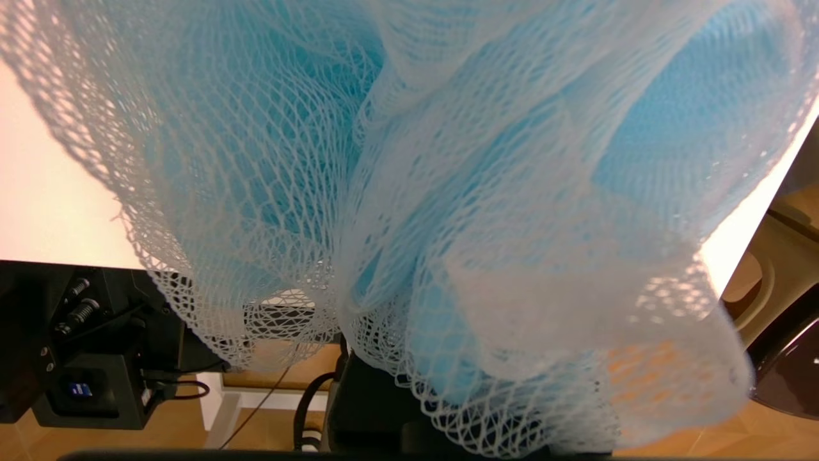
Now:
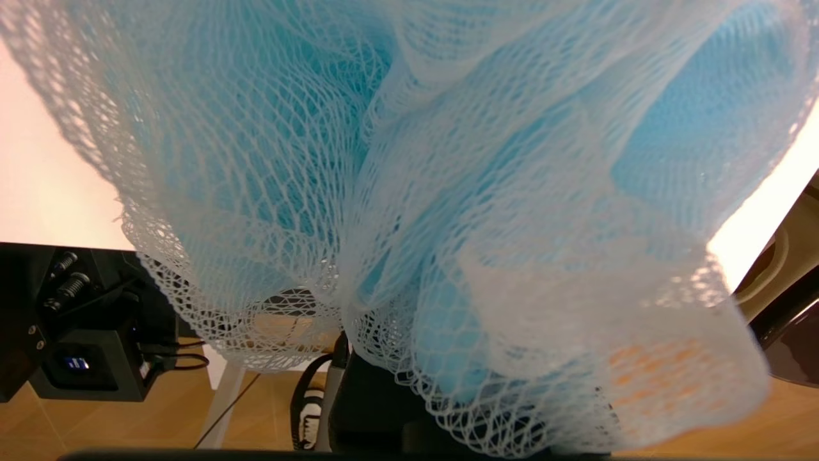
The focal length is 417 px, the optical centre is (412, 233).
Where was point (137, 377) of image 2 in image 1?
[139, 404]
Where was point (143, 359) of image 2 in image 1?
[145, 386]
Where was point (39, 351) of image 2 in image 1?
[48, 373]
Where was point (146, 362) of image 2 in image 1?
[147, 389]
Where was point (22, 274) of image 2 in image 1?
[39, 298]
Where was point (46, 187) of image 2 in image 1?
[76, 212]
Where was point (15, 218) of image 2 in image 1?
[45, 240]
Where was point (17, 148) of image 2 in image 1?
[55, 176]
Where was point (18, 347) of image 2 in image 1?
[30, 368]
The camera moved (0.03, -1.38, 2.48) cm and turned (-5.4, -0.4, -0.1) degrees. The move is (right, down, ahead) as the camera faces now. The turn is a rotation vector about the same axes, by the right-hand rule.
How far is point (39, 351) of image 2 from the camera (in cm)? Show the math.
Match in image 1: (48, 373)
Lens distortion: small
Without the rotation = (48, 373) rotated by (5.4, 0.4, 0.1) degrees = (62, 329)
Parallax in x = 62 - 39 = 23 px
Pixels from centre = 62 - 412 = -350 px
Depth = (focal length × move right - pixels from centre × move ahead) / parallax = (417 × 0.03 - (-350) × 2.48) / 23 = (12.51 - (-868)) / 23 = 880.51 / 23 = 38.3 cm
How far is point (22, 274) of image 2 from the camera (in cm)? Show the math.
Match in image 1: (39, 298)
Lens distortion: small
Without the rotation = (39, 298) rotated by (5.4, 0.4, 0.1) degrees = (48, 257)
Parallax in x = 48 - 22 = 26 px
Pixels from centre = 48 - 412 = -364 px
Depth = (focal length × move right - pixels from centre × move ahead) / parallax = (417 × 0.03 - (-364) × 2.48) / 26 = (12.51 - (-902.72)) / 26 = 915.23 / 26 = 35.2 cm
